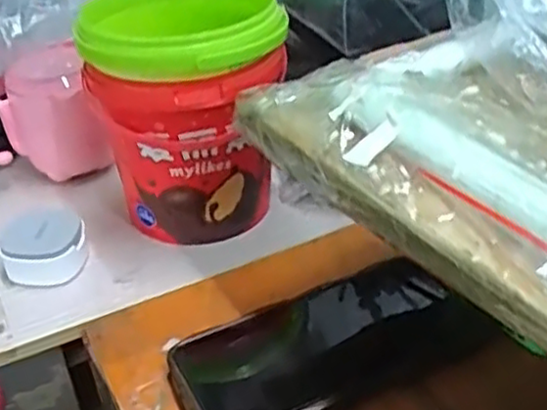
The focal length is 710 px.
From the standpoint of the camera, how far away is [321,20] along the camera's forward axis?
18.90 inches

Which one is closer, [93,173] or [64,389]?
[93,173]

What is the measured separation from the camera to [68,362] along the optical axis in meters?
1.18

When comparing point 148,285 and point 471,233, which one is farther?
point 148,285

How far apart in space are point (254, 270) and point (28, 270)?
0.491 ft

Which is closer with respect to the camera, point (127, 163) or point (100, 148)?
point (127, 163)

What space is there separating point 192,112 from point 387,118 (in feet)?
0.49

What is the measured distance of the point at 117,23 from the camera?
0.49m

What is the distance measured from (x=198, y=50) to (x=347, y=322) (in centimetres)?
30.1

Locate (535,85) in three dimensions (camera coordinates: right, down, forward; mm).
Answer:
(117, -53, 328)

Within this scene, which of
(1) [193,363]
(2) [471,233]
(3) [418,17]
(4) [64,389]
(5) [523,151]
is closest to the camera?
(2) [471,233]

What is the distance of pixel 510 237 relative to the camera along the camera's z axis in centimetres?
25.1

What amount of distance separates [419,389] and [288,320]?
183 millimetres

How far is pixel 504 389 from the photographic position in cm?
37.7

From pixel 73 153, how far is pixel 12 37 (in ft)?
0.35

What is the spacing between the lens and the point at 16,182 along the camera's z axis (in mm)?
590

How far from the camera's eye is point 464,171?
10.94 inches

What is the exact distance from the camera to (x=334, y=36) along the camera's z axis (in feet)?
1.58

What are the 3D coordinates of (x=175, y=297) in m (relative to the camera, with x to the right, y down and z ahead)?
(-0.062, 0.059, 0.447)

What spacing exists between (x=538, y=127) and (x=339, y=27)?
186 mm

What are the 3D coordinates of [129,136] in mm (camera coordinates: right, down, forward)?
(-92, -44, 447)

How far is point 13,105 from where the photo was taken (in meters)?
0.54

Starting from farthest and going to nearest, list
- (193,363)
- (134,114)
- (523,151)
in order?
1. (193,363)
2. (134,114)
3. (523,151)
